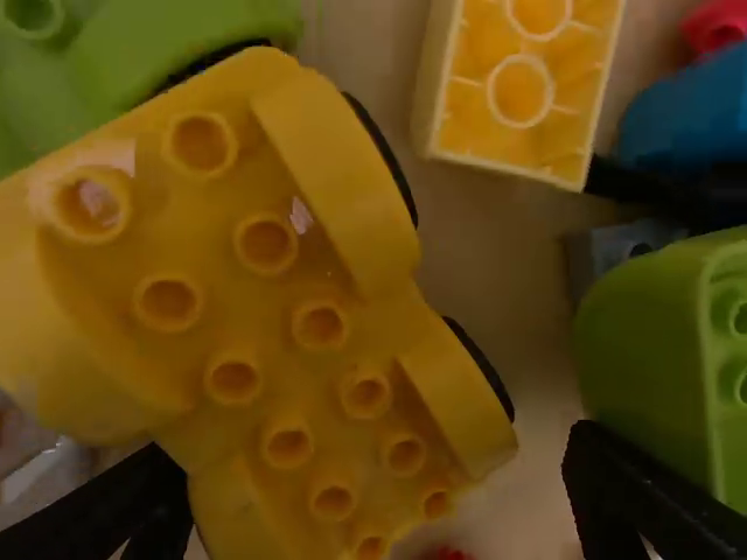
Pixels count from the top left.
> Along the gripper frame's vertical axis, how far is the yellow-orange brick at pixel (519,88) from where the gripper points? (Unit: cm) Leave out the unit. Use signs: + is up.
7
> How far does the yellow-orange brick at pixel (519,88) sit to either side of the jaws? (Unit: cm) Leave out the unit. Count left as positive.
-3
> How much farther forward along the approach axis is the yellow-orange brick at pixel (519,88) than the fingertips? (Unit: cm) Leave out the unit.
3
